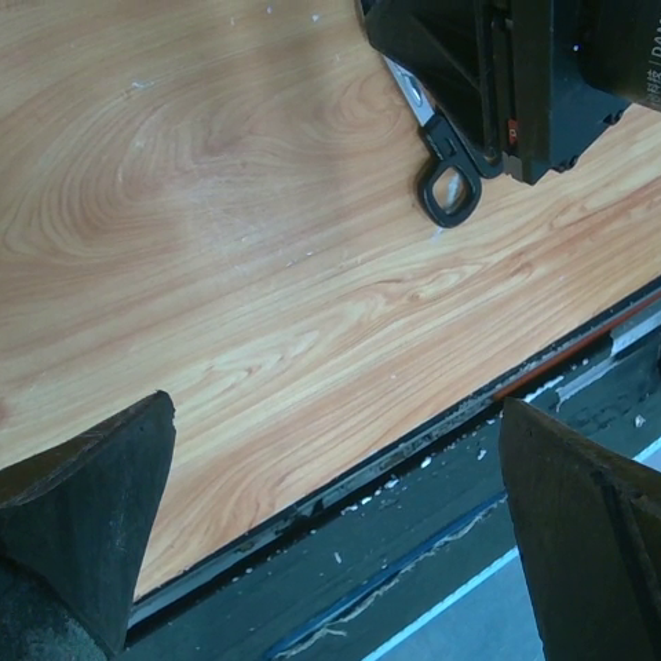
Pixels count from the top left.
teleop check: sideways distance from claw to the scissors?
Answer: Right by 5.3 centimetres.
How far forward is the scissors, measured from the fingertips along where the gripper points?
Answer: ~14.8 centimetres.
